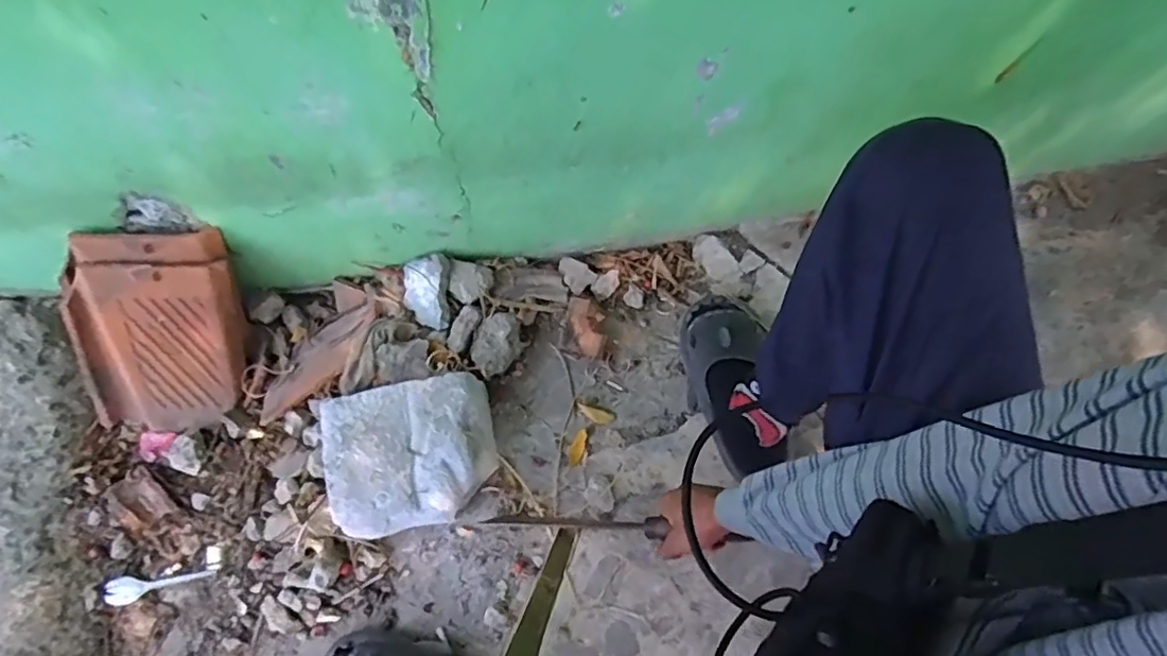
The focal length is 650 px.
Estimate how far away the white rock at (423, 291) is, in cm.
100.5
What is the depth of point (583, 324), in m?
0.997
